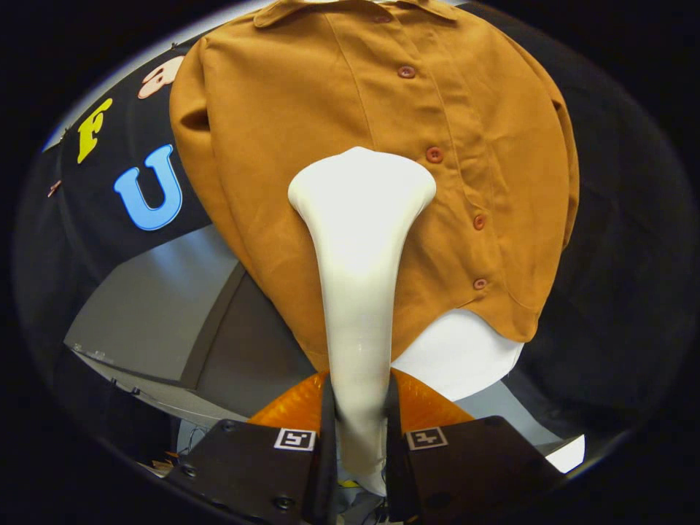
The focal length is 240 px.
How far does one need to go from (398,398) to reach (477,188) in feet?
0.666

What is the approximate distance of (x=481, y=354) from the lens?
0.322m

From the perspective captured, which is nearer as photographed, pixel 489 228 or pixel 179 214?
pixel 489 228

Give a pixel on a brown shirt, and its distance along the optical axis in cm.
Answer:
[327,146], 17.2 cm

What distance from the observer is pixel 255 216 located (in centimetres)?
19.3

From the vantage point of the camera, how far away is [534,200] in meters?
0.186

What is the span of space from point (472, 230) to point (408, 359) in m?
0.219

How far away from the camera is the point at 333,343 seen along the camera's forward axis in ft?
0.394

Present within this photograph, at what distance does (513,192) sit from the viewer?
7.39 inches

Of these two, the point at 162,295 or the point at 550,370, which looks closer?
the point at 162,295

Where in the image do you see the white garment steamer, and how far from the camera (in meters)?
(360, 240), 0.130 meters

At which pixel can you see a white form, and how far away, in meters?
(462, 357), 0.319 meters

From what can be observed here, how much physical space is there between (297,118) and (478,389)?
23.37 inches

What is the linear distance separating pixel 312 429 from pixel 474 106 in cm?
27.9

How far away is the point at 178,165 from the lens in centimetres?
56.6

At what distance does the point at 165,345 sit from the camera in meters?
0.134

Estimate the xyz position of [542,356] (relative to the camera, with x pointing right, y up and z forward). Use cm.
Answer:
(76.0, -42.1, 63.9)

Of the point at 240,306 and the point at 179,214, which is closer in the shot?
the point at 240,306

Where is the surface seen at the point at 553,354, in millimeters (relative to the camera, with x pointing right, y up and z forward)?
(757, -385, 582)

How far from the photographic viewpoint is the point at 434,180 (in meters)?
0.184
